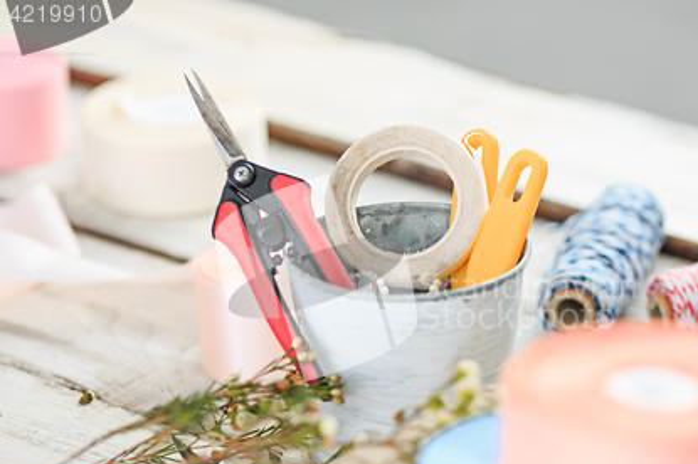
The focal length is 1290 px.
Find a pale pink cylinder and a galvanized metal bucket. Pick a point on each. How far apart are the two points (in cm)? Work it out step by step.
Pale pink cylinder: pixel (227, 325), depth ≈ 74.6 cm
Galvanized metal bucket: pixel (404, 325), depth ≈ 61.4 cm
Difference across the image ≈ 10.4 cm
Depth difference = 74.6 − 61.4 = 13.2 cm
Straight-line distance = √(difference across the image² + depth difference²) = √(10.4² + 13.2²) = 16.8 cm
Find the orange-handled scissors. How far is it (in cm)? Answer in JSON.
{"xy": [503, 212], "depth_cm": 66.2}
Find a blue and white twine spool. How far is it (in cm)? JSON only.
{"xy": [602, 259], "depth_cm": 81.7}
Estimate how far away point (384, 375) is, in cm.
63.5
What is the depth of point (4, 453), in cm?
69.5
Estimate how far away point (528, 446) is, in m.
0.48
